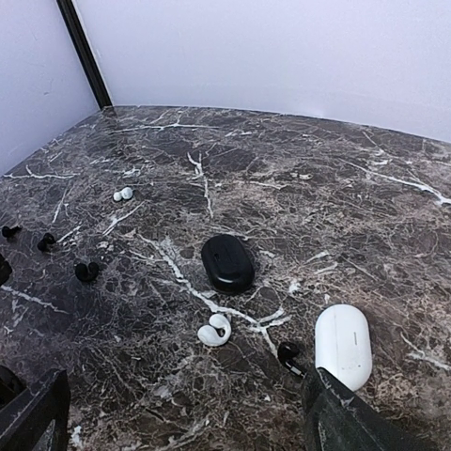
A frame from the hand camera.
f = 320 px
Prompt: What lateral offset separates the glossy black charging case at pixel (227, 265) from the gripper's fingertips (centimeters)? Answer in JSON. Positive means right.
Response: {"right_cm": 3.6}

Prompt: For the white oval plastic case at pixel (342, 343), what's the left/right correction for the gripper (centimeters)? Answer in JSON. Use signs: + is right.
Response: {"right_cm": 10.4}

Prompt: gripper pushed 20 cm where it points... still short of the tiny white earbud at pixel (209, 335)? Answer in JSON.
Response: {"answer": false}

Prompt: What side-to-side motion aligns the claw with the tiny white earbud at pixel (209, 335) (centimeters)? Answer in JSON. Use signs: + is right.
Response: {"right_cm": 1.8}

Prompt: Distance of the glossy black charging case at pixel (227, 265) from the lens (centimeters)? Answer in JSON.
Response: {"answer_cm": 27.0}

